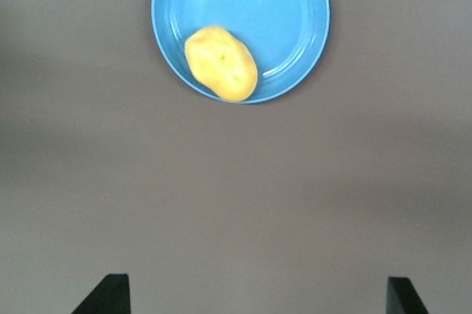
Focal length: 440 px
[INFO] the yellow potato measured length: 88 mm.
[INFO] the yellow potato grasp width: 62 mm.
